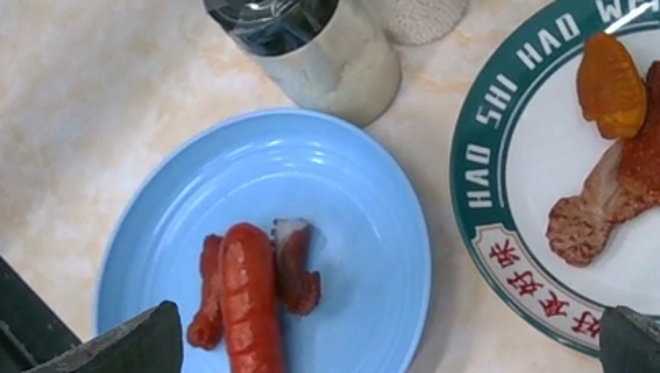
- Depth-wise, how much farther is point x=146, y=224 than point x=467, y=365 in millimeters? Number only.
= 89
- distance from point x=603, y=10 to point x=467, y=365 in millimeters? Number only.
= 194
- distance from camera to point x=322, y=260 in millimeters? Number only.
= 387
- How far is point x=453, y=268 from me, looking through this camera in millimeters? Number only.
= 360
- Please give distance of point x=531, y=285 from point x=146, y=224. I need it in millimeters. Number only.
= 227
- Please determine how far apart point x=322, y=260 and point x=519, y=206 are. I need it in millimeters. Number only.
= 110
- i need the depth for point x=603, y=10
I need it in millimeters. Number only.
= 358
